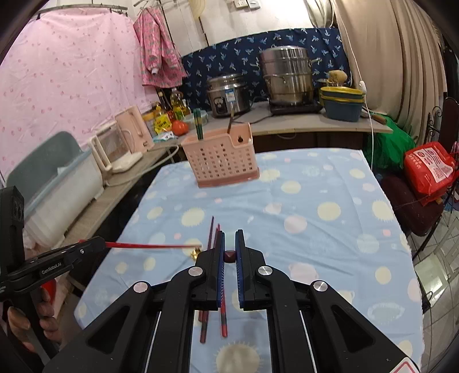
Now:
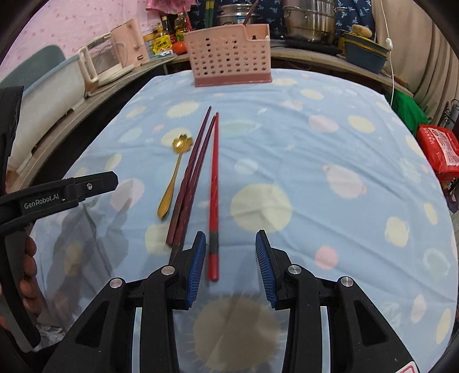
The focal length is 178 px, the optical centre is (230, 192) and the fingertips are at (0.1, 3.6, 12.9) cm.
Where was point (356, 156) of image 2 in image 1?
[316, 250]
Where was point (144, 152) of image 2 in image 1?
[172, 259]
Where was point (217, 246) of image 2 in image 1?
[225, 320]
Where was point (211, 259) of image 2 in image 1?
[222, 326]
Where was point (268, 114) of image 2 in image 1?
[254, 222]
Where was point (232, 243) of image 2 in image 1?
[235, 318]
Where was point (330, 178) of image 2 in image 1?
[292, 274]
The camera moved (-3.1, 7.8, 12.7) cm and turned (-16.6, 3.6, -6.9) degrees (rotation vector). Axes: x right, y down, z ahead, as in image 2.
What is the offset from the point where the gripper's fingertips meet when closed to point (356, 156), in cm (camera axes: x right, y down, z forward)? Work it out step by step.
In image 1: (316, 250)
Lens distortion: too large to triangulate
Estimated depth ≈ 17.7 cm
Right of the camera ≈ 15.6 cm
Down from the camera ≈ -4.5 cm
From the fingertips = (right, down, depth) - fingertips = (15.6, -4.5, 17.7) - (0.1, 3.6, 12.9) = (15.5, -8.1, 4.8) cm
Would closing now pinch that exact spot? no
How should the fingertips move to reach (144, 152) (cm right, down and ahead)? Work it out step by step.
In image 1: (172, 259)
Lens distortion: too large to triangulate
Estimated depth ≈ 22.8 cm
Right of the camera ≈ -12.3 cm
Down from the camera ≈ -5.7 cm
From the fingertips = (right, down, depth) - fingertips = (-12.3, -5.7, 22.8) - (0.1, 3.6, 12.9) = (-12.4, -9.3, 9.9) cm
Would closing now pinch that exact spot? no
